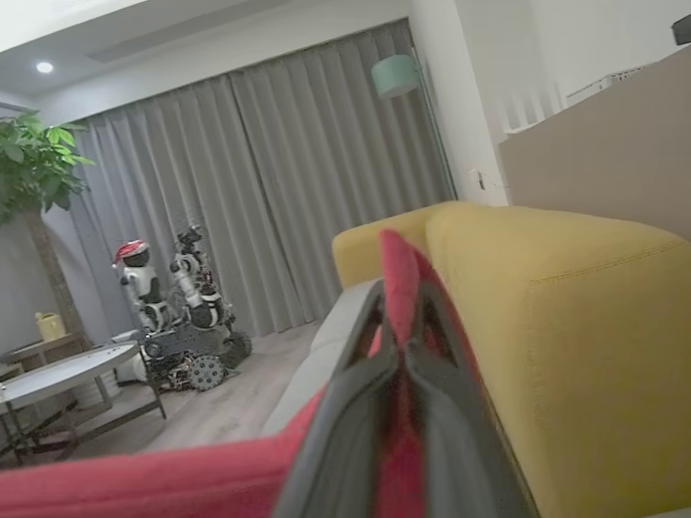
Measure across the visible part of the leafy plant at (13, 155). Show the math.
True size ~ 60.9 cm
Edges: (4, 117), (26, 212)
Apparent size = sqrt((26 - 4)**2 + (212 - 117)**2) = 98 px
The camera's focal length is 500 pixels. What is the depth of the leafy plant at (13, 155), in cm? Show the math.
Depth = focal length * true size / apparent size = 500 * 60.9 / 98 = 310.7 cm
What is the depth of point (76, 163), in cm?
347.5
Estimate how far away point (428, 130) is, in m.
3.86
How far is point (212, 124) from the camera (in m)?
3.89
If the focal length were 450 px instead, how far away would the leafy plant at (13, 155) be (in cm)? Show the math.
Depth = focal length * true size / apparent size = 450 * 60.9 / 98 = 279.6 cm
